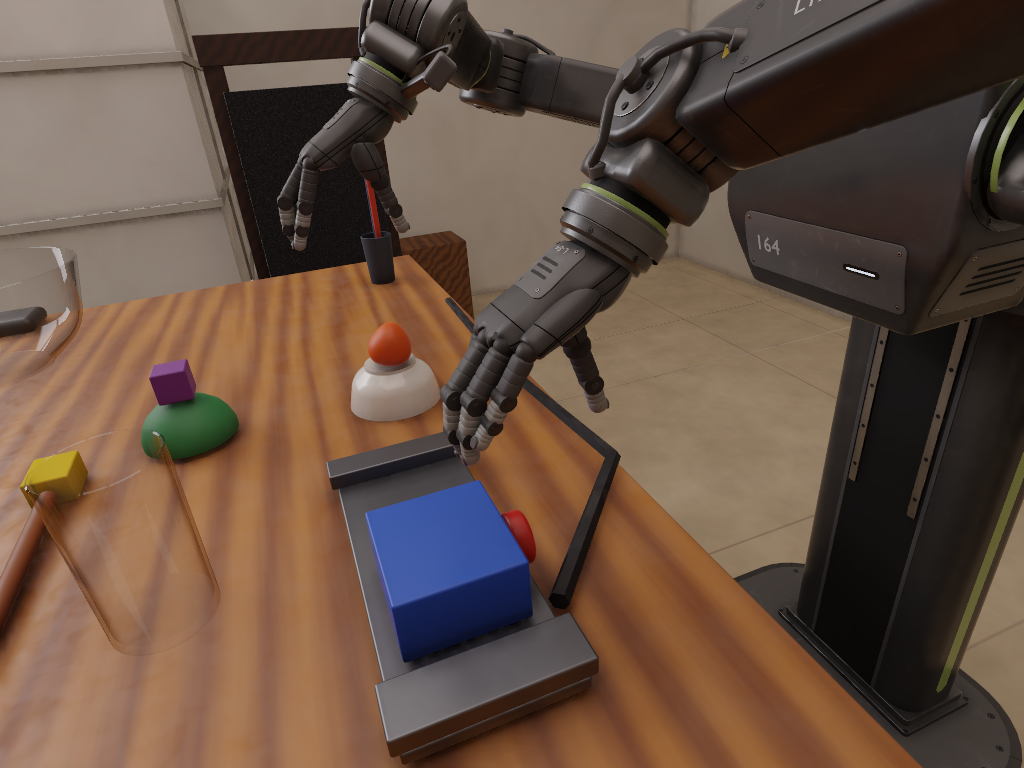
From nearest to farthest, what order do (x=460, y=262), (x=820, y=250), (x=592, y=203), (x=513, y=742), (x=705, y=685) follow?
(x=592, y=203) → (x=513, y=742) → (x=705, y=685) → (x=820, y=250) → (x=460, y=262)

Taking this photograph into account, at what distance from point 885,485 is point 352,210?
1.522 metres

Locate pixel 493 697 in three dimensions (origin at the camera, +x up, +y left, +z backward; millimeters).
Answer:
(-179, 11, -350)

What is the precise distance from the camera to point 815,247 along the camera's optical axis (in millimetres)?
592

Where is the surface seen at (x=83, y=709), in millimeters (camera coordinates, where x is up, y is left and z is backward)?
(-210, 277, -396)

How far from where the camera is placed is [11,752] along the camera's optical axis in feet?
1.223

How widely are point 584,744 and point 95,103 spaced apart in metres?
1.937

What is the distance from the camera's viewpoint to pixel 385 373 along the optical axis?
2.299 ft

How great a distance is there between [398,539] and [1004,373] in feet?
2.096

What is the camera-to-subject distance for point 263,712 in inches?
15.16

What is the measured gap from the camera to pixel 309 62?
2.727 m

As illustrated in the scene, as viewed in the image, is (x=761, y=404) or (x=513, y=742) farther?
(x=761, y=404)

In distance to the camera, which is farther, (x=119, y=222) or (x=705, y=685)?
(x=119, y=222)

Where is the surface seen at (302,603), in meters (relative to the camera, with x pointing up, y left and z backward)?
(-0.166, 0.159, -0.464)

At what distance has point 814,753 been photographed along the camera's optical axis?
339mm

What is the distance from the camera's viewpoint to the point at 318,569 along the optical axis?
1.625ft

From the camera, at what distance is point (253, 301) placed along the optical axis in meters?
1.138

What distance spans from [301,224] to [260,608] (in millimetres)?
331

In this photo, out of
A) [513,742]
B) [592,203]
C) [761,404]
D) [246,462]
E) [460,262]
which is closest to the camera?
[592,203]

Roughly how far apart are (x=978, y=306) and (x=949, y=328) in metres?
0.137

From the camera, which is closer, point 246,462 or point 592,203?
point 592,203

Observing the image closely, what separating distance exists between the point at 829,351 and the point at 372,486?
2.434 meters

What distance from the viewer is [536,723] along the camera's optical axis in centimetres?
36.6
